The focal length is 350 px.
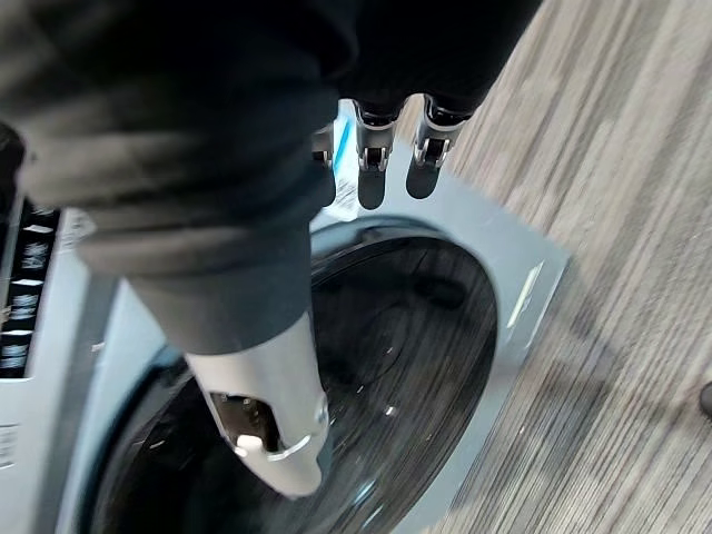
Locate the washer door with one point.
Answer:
(367, 379)

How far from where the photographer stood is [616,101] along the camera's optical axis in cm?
60.3

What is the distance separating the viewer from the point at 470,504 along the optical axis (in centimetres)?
70.2

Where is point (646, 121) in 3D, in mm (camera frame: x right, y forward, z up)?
(503, 569, 265)

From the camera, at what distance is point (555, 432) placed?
0.612 meters

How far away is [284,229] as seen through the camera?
0.061 meters

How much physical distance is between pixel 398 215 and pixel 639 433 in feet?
1.781

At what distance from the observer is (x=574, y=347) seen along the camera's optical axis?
607 mm

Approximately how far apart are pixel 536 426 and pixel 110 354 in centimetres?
68.5

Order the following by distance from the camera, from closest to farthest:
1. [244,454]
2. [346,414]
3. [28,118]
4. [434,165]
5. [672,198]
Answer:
[28,118] < [244,454] < [434,165] < [346,414] < [672,198]

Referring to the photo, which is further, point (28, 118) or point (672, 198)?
point (672, 198)

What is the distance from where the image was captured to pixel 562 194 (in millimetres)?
648

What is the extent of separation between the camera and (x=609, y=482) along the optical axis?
1.802 ft

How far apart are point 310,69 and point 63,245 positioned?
18.2cm

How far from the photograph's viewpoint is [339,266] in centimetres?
26.6

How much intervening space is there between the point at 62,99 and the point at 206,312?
36 millimetres

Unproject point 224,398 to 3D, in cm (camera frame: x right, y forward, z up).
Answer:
(-2.5, 7.7, -2.5)

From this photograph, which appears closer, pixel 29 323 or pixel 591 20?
pixel 29 323
